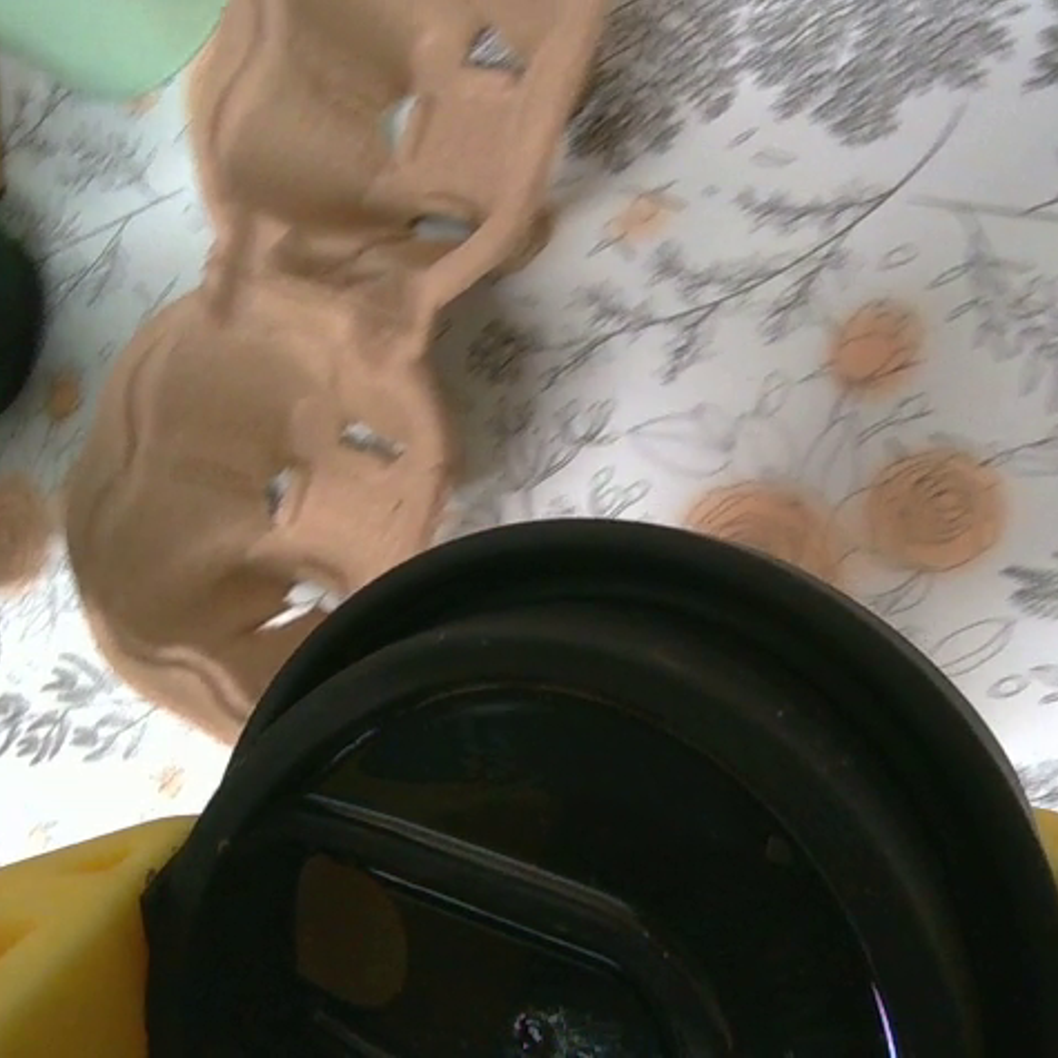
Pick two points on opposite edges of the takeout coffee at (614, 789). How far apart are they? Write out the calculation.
True span ~ 7.2 cm
Opposite edges: (219, 789), (1019, 789)
Span in pixels = 1019 - 219 = 800 px
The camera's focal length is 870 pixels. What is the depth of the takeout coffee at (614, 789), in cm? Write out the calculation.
Depth = focal length * true span / span in pixels = 870 * 7.2 / 800 = 7.8 cm
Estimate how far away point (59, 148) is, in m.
0.303
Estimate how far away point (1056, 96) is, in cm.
18.5
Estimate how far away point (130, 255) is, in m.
0.286
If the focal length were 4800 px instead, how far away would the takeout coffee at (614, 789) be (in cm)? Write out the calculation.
Depth = focal length * true span / span in pixels = 4800 * 7.2 / 800 = 43.2 cm
